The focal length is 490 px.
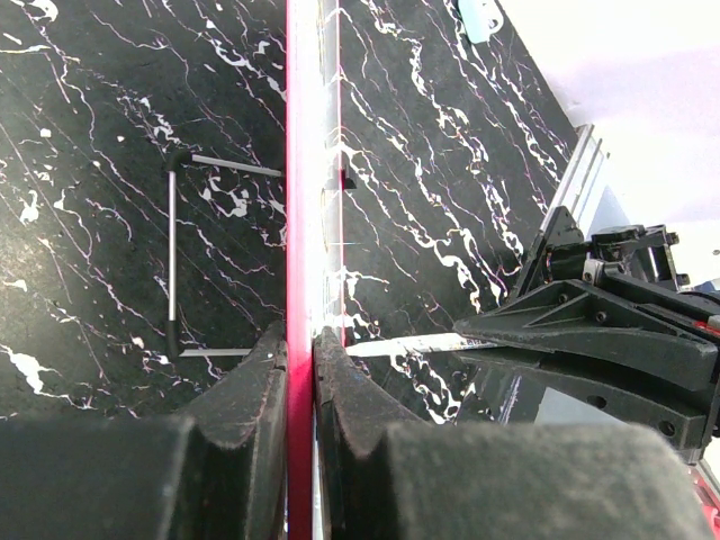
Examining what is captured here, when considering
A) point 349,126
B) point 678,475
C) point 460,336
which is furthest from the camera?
point 349,126

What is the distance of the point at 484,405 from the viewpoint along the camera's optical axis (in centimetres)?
55.6

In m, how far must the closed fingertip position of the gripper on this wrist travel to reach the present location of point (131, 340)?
0.221

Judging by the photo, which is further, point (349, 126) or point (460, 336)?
point (349, 126)

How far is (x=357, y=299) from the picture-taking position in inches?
17.92

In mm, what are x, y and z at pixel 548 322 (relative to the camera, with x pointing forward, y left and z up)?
(296, -109, -31)

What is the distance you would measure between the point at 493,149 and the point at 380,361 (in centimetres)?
32.8

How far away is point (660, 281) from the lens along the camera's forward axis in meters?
0.564

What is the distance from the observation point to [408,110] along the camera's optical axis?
0.540 m

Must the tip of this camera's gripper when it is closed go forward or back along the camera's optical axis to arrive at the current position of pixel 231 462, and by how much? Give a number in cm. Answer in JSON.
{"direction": "back", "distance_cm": 10.4}

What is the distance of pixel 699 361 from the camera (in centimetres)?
23.8

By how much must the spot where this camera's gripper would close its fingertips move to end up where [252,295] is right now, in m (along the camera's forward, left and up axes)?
(0.236, 0.068, -0.001)

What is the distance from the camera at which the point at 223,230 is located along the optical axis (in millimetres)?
375

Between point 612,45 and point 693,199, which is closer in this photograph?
point 612,45

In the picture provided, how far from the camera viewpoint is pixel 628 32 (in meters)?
0.680

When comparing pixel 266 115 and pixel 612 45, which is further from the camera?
pixel 612 45

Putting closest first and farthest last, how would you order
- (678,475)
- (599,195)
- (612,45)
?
(678,475) → (612,45) → (599,195)

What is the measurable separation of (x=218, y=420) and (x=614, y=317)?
265mm

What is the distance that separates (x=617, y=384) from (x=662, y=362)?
0.096 feet

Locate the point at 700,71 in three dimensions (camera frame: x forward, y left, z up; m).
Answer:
(0.690, -0.447, 0.262)

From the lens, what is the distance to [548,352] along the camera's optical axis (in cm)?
29.9

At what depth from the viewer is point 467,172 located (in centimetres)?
59.2

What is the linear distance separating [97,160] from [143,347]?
0.438 ft

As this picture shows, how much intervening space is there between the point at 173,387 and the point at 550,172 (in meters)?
0.601

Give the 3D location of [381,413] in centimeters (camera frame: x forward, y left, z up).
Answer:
(8.1, -0.3, -2.4)

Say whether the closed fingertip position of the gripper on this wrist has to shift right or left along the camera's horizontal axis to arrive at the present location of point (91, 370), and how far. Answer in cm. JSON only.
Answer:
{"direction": "left", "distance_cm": 15.6}

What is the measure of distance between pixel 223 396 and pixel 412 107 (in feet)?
1.664
